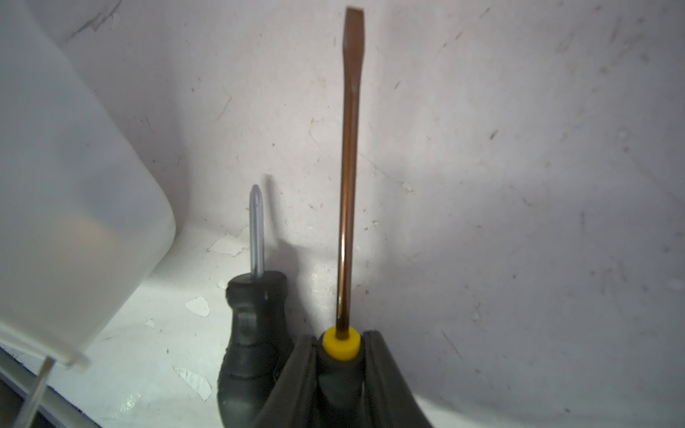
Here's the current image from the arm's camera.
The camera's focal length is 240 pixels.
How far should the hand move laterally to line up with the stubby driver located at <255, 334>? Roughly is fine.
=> Left: 3 centimetres
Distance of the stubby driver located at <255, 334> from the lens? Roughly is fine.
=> About 10 centimetres
